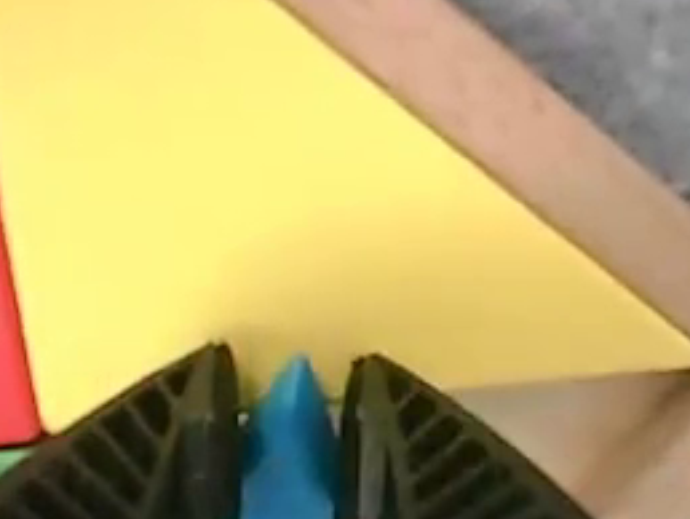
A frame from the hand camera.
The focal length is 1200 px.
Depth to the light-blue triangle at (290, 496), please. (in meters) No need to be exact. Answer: 0.13 m
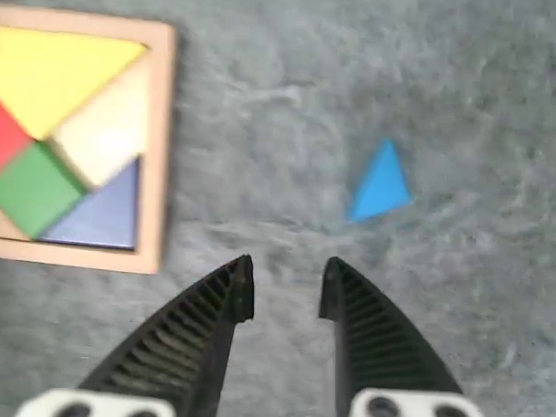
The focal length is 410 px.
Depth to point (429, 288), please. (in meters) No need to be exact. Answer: 0.22 m
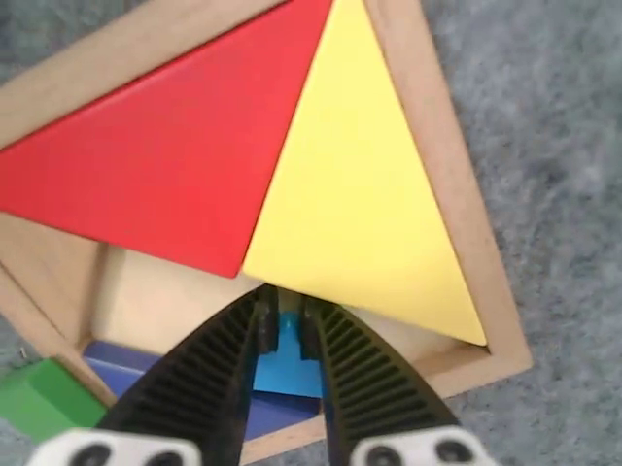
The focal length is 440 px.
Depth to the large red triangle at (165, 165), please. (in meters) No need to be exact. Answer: 0.11 m
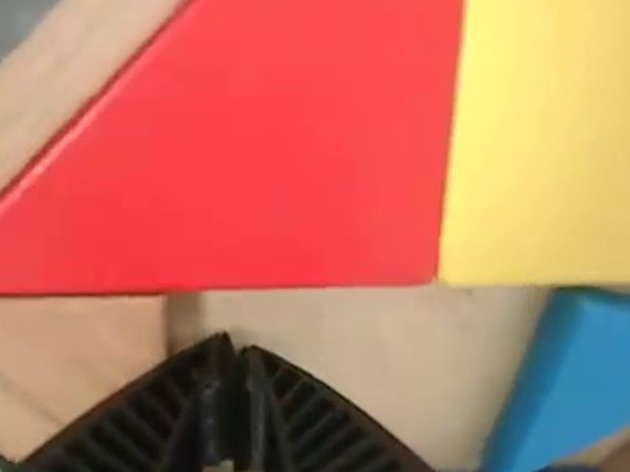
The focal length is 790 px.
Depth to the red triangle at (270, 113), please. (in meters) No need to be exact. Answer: 0.12 m
